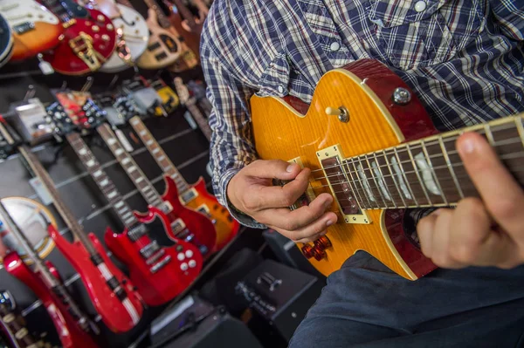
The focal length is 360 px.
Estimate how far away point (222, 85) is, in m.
0.812
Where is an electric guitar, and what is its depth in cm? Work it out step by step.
Position in the image: (135, 235)
Endpoints: (60, 106), (175, 295)
Size in the image = sqrt((175 - 60)^2 + (295 - 106)^2) = 221 px
Actual size: about 85.0 cm
Distance = focal length * actual size / size in the image = 360 * 85.0 / 221 = 138.5 cm
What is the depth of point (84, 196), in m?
1.473
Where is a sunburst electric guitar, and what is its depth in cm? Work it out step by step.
Position in the image: (374, 161)
Endpoints: (253, 117), (520, 182)
Size in the image = sqrt((520 - 253)^2 + (182 - 117)^2) = 275 px
Actual size: about 38.2 cm
Distance = focal length * actual size / size in the image = 360 * 38.2 / 275 = 50.0 cm
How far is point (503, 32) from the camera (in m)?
0.488
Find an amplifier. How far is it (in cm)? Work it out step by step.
Position in the image: (279, 295)
Endpoints: (237, 282), (310, 306)
Size in the image = sqrt((310 - 237)^2 + (306 - 282)^2) = 77 px
Actual size: about 26.8 cm
Distance = focal length * actual size / size in the image = 360 * 26.8 / 77 = 125.3 cm
